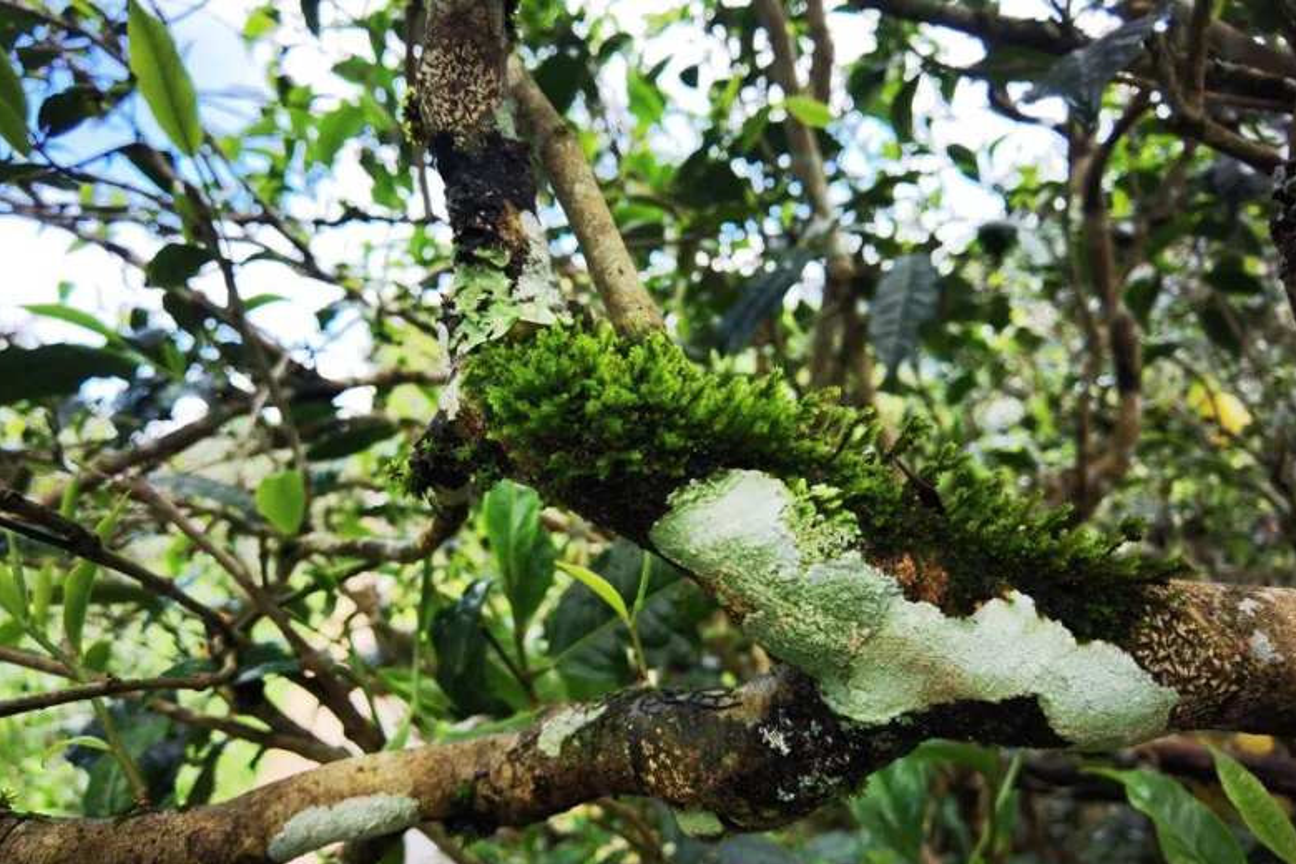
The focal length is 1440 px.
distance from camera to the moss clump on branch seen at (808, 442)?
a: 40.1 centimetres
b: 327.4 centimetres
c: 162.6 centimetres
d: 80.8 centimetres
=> a
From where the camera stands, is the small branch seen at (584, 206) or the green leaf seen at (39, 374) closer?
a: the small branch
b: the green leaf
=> a
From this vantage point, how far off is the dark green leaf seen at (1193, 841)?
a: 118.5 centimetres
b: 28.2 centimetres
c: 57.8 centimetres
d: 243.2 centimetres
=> c
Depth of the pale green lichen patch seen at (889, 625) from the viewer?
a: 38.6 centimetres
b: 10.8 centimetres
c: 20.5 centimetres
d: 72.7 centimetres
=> a
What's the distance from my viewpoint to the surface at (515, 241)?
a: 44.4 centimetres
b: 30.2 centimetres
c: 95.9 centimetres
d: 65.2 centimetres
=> a
